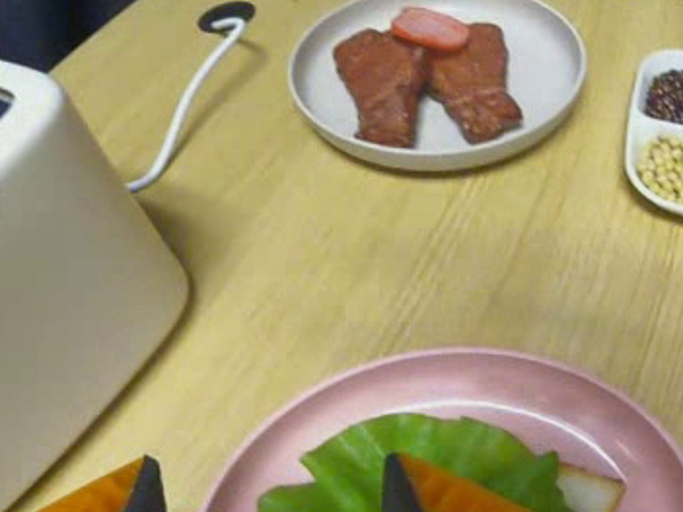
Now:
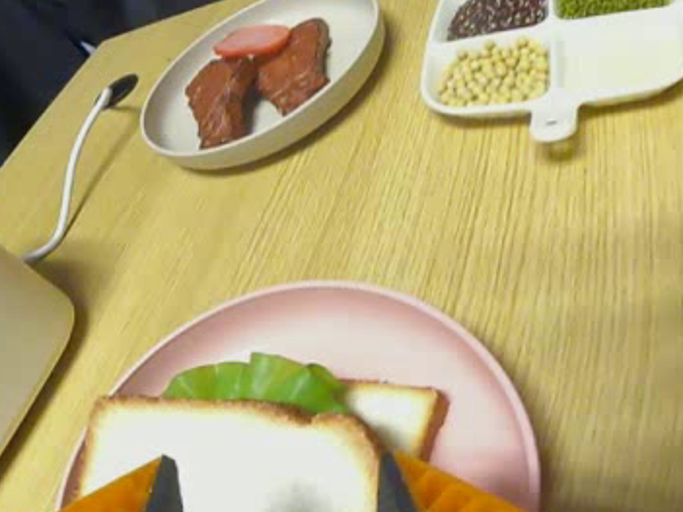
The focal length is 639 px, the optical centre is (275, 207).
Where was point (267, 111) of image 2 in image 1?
[437, 116]
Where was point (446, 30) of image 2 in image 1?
[645, 101]
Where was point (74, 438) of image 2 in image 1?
[171, 440]
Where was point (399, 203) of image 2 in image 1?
[585, 273]
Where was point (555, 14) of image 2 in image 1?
out of view
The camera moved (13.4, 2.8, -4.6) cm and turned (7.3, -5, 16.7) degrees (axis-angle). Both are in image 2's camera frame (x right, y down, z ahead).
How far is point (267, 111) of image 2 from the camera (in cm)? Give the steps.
In image 1: (437, 116)
Lens distortion: too large to triangulate
Depth by eye ≈ 45.2 cm
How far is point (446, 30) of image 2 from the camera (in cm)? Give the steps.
In image 1: (645, 101)
Lens distortion: too large to triangulate
Depth by eye ≈ 40.4 cm
